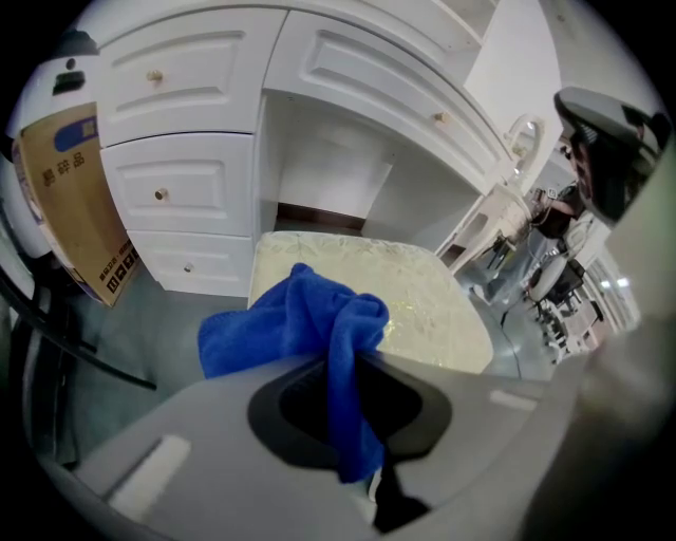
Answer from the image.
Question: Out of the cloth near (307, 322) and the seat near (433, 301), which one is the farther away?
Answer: the seat

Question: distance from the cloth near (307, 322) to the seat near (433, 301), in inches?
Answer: 7.0 inches

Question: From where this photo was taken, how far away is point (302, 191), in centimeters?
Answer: 86.2 centimeters

